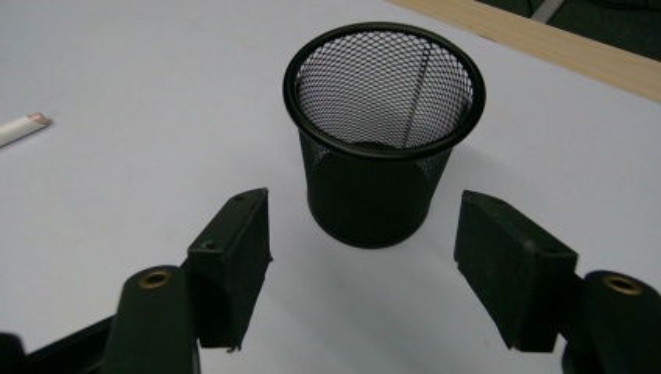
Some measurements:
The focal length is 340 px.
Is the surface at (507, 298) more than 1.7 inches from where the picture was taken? Yes.
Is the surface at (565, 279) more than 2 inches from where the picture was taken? Yes.
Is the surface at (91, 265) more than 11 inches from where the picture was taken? No.
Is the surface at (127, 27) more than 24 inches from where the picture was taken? No.
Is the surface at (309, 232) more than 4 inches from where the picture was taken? Yes.
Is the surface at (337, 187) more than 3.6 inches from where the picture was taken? Yes.
